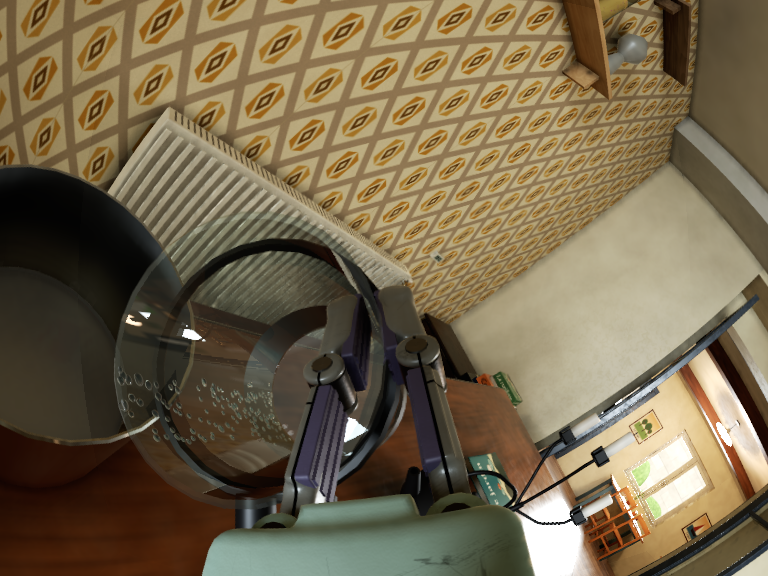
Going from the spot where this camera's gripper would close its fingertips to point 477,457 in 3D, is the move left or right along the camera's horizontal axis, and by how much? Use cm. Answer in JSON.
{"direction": "right", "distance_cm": 22.2}

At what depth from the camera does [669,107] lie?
5.132ft

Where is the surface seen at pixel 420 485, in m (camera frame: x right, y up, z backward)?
(0.049, -0.263, -0.473)

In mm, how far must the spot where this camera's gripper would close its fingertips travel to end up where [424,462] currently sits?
61

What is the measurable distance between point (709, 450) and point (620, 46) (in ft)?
22.448

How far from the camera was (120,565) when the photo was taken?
183mm

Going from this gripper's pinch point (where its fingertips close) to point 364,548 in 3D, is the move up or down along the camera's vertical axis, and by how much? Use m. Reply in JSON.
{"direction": "down", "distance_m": 0.023}

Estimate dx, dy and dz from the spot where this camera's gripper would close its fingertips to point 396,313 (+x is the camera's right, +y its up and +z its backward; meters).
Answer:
(0.007, 0.007, 0.009)

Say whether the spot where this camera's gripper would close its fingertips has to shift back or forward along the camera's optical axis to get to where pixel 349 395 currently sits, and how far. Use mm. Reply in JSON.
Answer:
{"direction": "back", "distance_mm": 21}

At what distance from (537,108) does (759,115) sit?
1.238 meters

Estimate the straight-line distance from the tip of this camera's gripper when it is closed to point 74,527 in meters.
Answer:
0.266

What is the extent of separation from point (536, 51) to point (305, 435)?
1.379 meters

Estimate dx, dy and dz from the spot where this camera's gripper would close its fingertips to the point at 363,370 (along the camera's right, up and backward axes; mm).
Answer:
(-3, -10, 14)

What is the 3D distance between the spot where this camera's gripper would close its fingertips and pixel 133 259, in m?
0.251

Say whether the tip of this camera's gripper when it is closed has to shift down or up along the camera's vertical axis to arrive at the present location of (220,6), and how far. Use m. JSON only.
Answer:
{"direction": "up", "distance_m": 0.635}

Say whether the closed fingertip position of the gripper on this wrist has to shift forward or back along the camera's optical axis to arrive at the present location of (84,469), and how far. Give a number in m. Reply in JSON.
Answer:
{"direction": "forward", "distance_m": 0.050}

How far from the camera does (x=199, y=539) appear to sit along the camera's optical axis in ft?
0.832

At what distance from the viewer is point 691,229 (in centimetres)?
187.6

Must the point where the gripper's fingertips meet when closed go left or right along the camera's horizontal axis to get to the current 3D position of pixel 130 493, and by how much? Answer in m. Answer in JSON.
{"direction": "left", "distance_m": 0.197}

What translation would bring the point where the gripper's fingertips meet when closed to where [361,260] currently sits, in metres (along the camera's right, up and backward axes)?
(-0.082, 0.118, -1.329)
